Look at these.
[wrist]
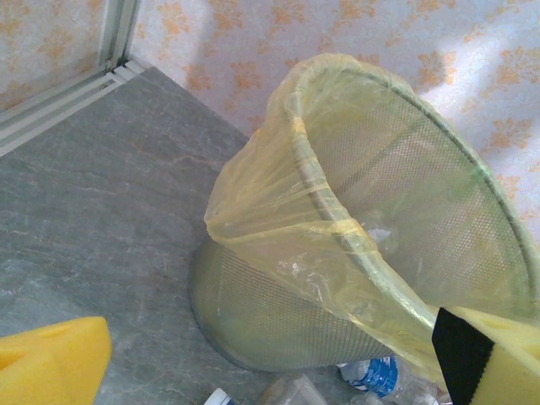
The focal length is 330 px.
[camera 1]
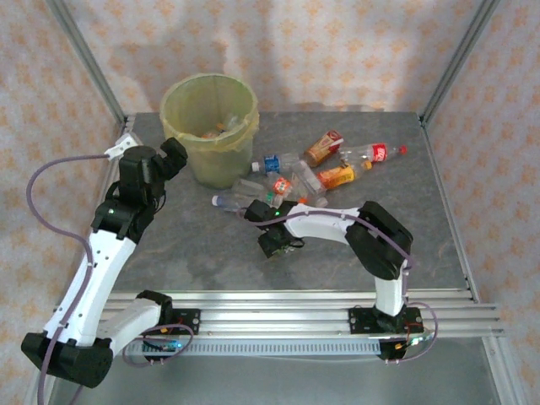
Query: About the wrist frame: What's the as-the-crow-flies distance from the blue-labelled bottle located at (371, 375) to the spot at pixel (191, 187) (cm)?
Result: 35.4
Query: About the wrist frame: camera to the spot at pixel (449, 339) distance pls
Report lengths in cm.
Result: 8.6
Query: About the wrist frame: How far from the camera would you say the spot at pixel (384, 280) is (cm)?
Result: 17.7
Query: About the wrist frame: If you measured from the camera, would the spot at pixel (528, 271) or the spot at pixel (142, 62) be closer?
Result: spot at pixel (528, 271)
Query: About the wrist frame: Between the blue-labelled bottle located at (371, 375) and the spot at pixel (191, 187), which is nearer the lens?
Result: blue-labelled bottle located at (371, 375)
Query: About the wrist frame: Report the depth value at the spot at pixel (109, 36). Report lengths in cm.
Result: 54.6
